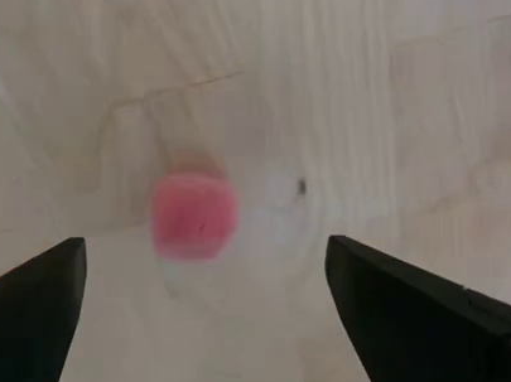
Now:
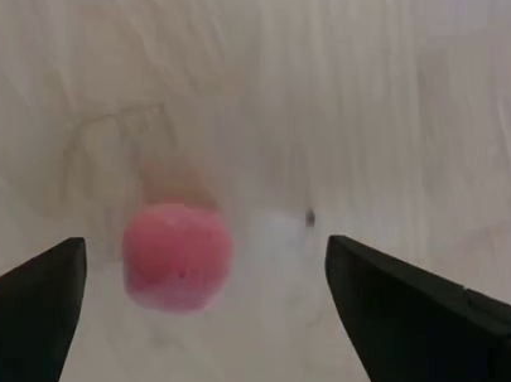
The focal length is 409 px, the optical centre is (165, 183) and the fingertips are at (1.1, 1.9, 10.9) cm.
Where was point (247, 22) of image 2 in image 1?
[252, 22]
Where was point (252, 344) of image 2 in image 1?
[252, 294]
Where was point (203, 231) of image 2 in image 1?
[213, 195]
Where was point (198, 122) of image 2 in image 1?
[211, 105]
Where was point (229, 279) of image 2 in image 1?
[234, 236]
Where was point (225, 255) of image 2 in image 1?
[231, 216]
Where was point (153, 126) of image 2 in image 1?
[173, 108]
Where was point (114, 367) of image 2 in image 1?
[135, 313]
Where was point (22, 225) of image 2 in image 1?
[61, 193]
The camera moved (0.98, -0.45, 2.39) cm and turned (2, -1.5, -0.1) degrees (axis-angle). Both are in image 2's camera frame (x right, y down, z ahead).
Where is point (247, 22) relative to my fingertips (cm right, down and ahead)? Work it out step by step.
In image 1: (252, 22)
Lens distortion: small
Corrected for the turn = (252, 22) rotated by (-2, 1.5, 0.1) degrees = (262, 38)
Shift in y = 38 - 22 = 16 px
Pixels from centre = 38 - 183 = -145 px
Depth = (focal length * move down - pixels from centre * move ahead) / shift = (409 * (-0.45) - (-145) * 2.39) / 16 = (-184.05 - (-346.55)) / 16 = 162.5 / 16 = 10.2 cm
Right of the camera = (x - centre x) * depth / focal length = (247 - 165) * 10.2 / 409 = 2.0 cm
Down from the camera = (y - centre y) * depth / focal length = (22 - 183) * 10.2 / 409 = -4.0 cm
From the fingertips = (right, down, depth) - fingertips = (2.0, -4.0, 10.2) - (1.1, 1.9, 10.9) = (0.9, -5.9, -0.7) cm
Is that point where the fingertips would close? no
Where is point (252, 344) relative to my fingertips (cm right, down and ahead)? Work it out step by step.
In image 1: (252, 294)
Lens distortion: small
Corrected for the turn = (252, 294) rotated by (-2, 1.5, 0.1) degrees = (264, 310)
Shift in y = 310 - 344 = -34 px
Pixels from centre = 310 - 183 = 127 px
Depth = (focal length * move down - pixels from centre * move ahead) / shift = (409 * (-0.45) - 127 * 2.39) / (-34) = (-184.05 - 303.53) / (-34) = -487.58 / (-34) = 14.3 cm
Right of the camera = (x - centre x) * depth / focal length = (252 - 165) * 14.3 / 409 = 3.0 cm
Down from the camera = (y - centre y) * depth / focal length = (344 - 183) * 14.3 / 409 = 5.6 cm
From the fingertips = (right, down, depth) - fingertips = (3.0, 5.6, 14.3) - (1.1, 1.9, 10.9) = (1.9, 3.7, 3.4) cm
Is that point where the fingertips would close? no
